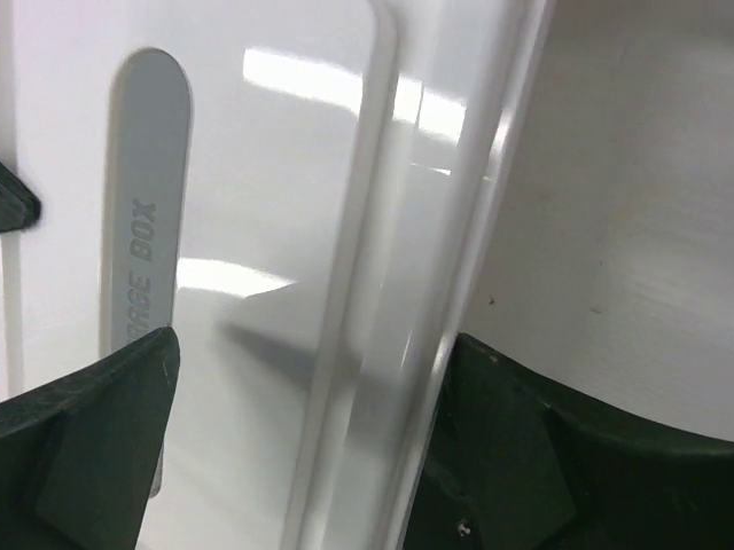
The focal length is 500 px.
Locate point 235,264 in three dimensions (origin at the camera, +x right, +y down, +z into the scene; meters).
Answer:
(-0.042, -0.003, 0.157)

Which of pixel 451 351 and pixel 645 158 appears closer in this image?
pixel 451 351

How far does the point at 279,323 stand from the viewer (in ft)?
0.503

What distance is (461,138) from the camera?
11.3 cm

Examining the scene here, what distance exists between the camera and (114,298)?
0.189m

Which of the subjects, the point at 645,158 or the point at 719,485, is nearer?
the point at 719,485

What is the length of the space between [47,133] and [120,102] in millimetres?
46

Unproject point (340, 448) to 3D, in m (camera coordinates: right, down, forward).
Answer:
(-0.009, 0.054, 0.154)

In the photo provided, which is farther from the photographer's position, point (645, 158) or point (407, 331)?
point (645, 158)

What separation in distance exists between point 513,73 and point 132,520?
13.0 cm

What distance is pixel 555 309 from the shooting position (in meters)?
0.251

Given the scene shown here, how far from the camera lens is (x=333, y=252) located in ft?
0.459

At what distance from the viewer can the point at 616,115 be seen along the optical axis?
0.214 metres

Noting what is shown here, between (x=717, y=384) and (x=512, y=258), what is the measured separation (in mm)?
98

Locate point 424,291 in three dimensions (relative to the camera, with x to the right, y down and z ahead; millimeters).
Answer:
(14, 4, 128)

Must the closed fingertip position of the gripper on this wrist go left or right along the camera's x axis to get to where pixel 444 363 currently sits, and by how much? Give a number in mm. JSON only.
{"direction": "right", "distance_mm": 38}

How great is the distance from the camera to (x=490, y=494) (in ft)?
0.367

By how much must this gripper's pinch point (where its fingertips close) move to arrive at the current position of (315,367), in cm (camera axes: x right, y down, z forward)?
(0.2, 1.0, 0.3)

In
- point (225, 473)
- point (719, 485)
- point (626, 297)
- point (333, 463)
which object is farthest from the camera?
point (626, 297)

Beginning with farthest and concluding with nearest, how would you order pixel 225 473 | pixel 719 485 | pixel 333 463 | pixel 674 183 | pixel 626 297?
pixel 626 297, pixel 674 183, pixel 225 473, pixel 333 463, pixel 719 485

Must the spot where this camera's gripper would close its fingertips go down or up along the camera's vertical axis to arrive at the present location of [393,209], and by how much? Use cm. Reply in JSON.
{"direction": "up", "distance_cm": 3.5}

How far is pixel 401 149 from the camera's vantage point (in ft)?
0.402

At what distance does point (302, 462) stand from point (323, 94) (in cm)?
11.4

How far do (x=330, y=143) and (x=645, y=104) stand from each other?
146 mm

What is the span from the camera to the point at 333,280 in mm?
142

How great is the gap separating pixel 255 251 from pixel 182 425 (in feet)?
0.255

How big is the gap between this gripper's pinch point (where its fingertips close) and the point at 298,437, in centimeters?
3.7
